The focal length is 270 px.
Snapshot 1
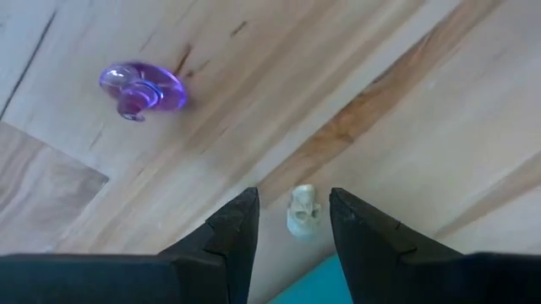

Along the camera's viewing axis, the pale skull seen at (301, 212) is 0.124 metres out.
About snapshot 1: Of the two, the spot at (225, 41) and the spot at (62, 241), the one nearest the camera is the spot at (225, 41).
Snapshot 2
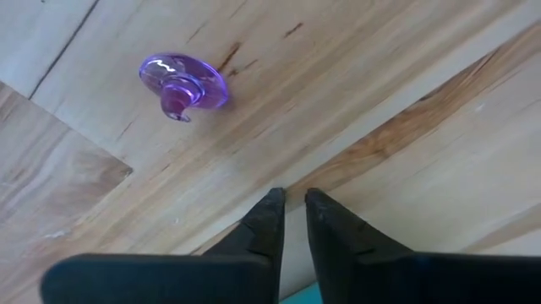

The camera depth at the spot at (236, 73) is 0.079 metres.
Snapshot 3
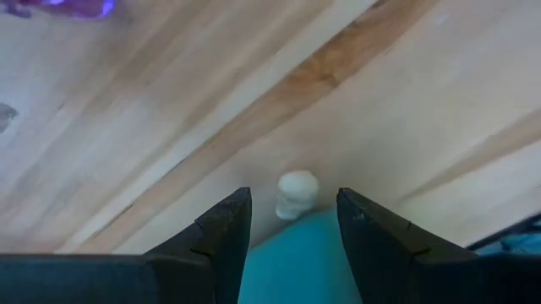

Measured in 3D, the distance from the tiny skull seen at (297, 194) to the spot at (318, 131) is 0.035 metres.
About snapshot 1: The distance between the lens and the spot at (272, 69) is 0.088 metres.
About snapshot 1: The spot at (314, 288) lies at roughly 0.138 metres from the camera.
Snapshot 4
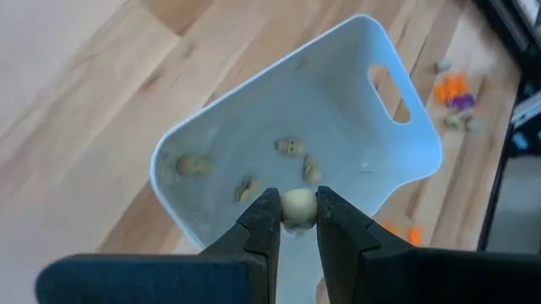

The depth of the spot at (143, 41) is 0.204 metres.
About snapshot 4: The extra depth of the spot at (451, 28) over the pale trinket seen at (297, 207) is 0.299 metres.
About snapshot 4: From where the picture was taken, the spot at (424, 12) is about 0.368 metres away.
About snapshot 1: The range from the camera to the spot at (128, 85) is 0.080 metres.
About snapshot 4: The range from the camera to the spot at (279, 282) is 0.237 metres.
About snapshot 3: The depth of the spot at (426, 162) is 0.130 metres.
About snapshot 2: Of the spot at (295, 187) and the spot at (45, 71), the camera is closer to the spot at (45, 71).
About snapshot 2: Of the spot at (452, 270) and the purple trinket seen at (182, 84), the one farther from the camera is the purple trinket seen at (182, 84).
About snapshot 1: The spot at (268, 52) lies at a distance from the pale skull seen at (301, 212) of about 0.071 metres.
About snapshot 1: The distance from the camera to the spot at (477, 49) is 0.096 metres.
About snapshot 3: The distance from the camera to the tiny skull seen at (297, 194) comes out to 0.123 metres.
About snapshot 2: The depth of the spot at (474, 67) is 0.087 metres.
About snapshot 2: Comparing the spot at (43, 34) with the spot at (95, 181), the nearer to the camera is the spot at (43, 34).
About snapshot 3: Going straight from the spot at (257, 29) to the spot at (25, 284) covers 0.068 metres.
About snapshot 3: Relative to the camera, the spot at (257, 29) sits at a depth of 0.071 metres.
